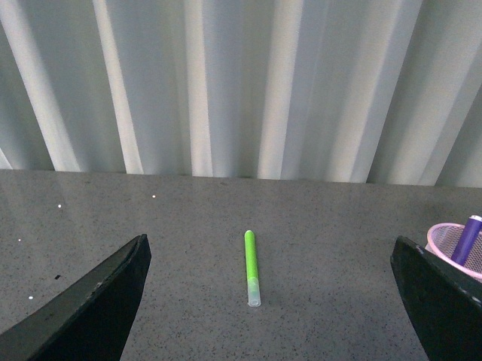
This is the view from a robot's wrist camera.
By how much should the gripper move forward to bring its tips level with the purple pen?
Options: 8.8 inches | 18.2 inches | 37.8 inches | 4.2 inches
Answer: 8.8 inches
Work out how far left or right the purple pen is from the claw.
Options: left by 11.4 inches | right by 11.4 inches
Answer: right by 11.4 inches
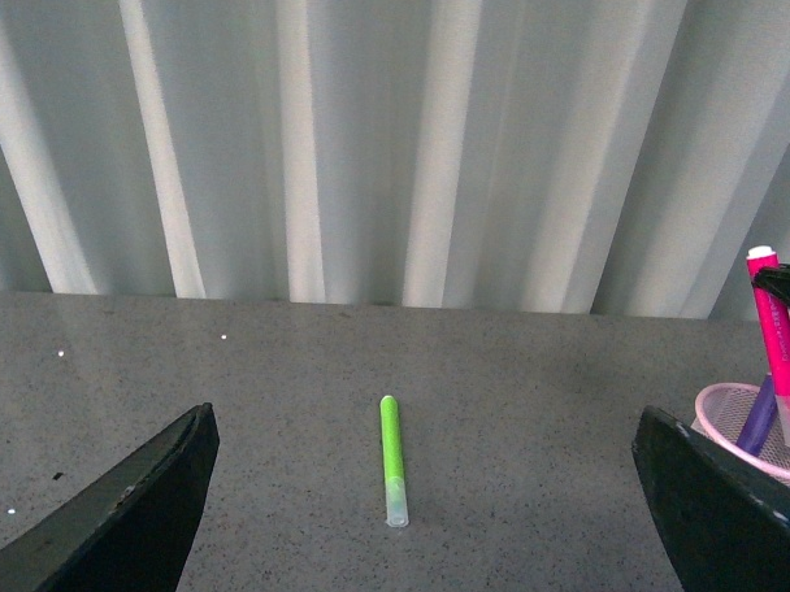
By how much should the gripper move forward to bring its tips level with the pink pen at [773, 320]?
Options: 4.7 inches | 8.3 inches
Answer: 8.3 inches
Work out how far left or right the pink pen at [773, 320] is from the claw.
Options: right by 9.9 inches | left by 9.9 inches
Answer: right by 9.9 inches
